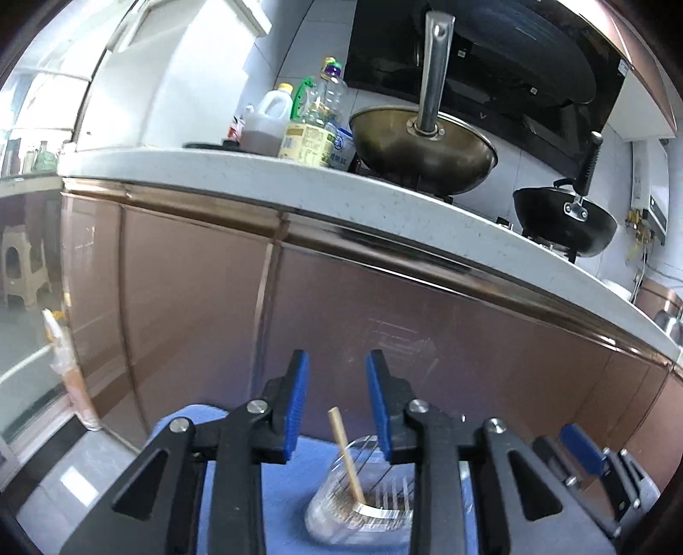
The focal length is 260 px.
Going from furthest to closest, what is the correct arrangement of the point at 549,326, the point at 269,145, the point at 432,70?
the point at 269,145
the point at 549,326
the point at 432,70

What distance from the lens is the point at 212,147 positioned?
28.1cm

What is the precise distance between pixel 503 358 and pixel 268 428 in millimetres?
306

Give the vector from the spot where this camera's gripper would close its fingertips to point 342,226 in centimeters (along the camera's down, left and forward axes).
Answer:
(-9.4, -0.4, 11.9)

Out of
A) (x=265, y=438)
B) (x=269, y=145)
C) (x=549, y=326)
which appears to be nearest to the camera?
(x=265, y=438)

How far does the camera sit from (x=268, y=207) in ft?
0.828

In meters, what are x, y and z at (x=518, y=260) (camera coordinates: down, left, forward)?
(-0.029, -0.190, 0.230)

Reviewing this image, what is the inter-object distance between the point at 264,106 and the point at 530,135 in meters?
0.819

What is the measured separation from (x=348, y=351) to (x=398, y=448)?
228mm

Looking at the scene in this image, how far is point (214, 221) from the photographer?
0.861ft

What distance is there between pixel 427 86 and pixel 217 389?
0.514m

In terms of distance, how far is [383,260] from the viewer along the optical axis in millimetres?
255

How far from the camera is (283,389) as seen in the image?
3.56 inches

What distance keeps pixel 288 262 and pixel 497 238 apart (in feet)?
0.711

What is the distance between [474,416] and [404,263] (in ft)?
0.814

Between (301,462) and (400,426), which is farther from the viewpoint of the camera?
(301,462)

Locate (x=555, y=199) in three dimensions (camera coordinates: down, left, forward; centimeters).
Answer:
(-18.9, -46.7, 39.5)

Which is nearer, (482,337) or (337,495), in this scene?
(337,495)

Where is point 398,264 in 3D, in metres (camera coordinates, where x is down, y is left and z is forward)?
(-0.023, -0.060, 0.254)

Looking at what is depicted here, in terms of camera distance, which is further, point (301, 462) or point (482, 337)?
point (301, 462)

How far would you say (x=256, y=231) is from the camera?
0.856 feet

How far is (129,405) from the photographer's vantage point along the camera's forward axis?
1.291 ft

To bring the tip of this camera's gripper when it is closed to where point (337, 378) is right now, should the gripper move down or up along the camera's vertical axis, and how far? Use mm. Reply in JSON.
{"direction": "down", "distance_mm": 74}

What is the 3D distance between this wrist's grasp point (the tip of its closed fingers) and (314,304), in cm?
15.0

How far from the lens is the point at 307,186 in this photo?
235mm

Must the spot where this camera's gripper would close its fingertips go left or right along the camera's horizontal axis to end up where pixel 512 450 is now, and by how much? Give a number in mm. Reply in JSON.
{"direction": "right", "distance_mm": 50}

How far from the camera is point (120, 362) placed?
1.169ft
